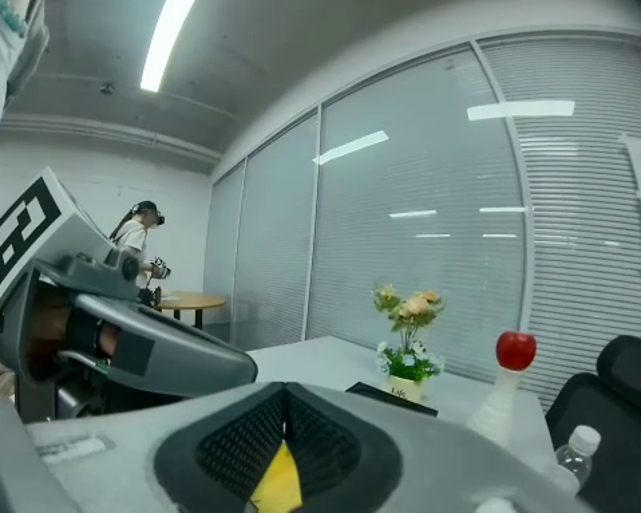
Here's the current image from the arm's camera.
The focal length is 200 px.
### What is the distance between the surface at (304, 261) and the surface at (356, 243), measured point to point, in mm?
My estimate is 412 mm.

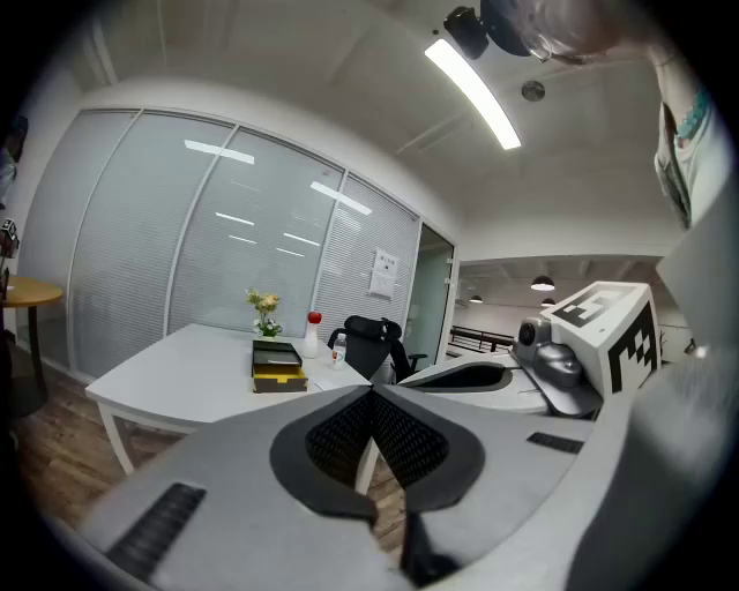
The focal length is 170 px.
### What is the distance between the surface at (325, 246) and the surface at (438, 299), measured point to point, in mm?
My estimate is 1998 mm.

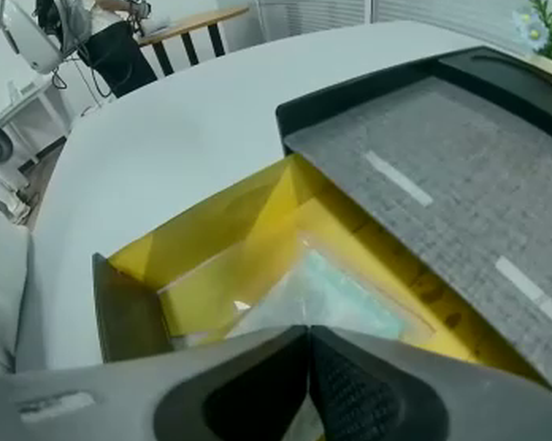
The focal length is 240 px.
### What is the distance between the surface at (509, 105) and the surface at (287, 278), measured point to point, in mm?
My estimate is 193 mm.

